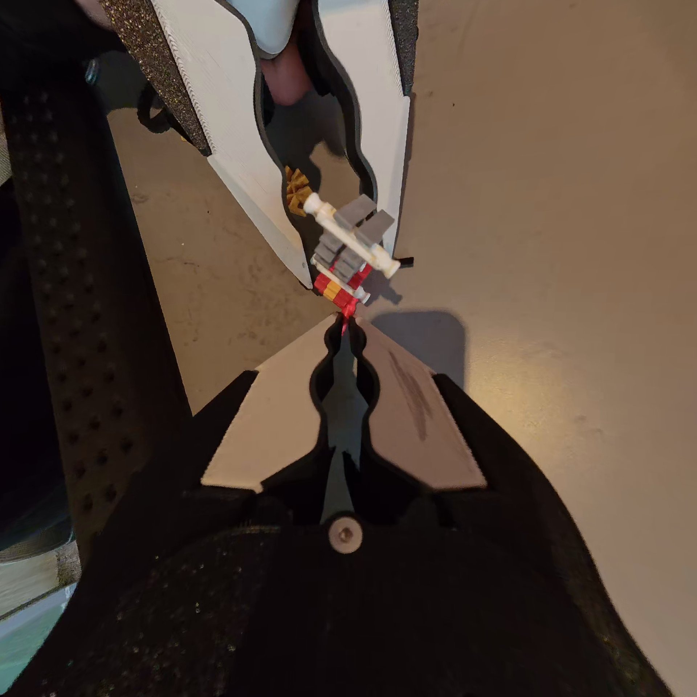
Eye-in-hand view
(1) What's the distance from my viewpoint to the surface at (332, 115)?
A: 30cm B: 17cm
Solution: B: 17cm
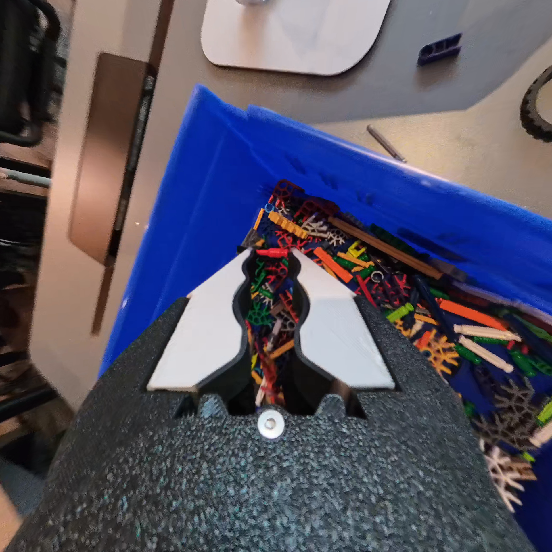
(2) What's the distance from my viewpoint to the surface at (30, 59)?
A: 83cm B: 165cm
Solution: A: 83cm
